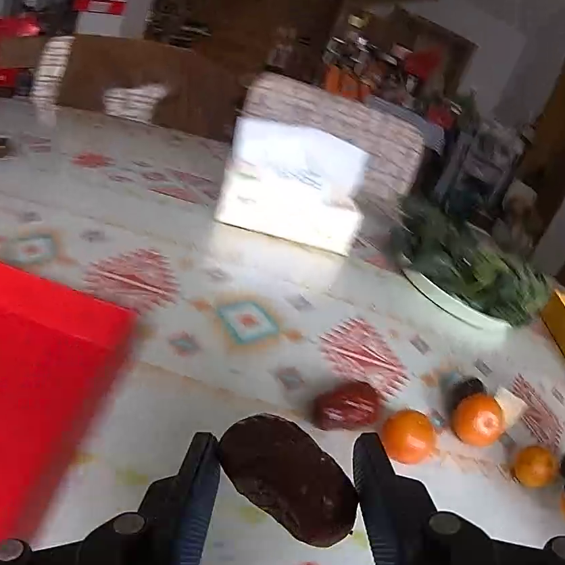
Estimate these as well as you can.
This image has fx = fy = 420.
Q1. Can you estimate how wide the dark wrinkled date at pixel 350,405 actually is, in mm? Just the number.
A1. 27

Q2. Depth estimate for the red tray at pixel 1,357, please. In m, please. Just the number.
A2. 0.198

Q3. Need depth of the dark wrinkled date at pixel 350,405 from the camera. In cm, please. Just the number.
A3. 23.3

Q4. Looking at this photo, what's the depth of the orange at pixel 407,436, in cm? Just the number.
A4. 23.1

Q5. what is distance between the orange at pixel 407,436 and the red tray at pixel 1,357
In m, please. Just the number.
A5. 0.241

